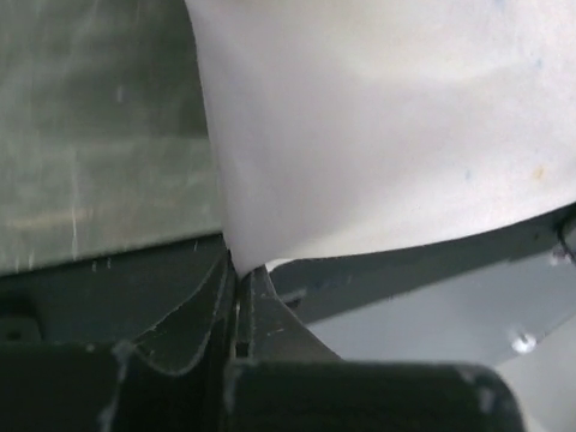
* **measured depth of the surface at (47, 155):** 0.155 metres
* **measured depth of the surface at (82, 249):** 0.196 metres
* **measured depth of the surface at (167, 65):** 0.151 metres
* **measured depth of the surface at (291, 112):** 0.138 metres
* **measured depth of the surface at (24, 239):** 0.177 metres
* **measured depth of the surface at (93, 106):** 0.150 metres
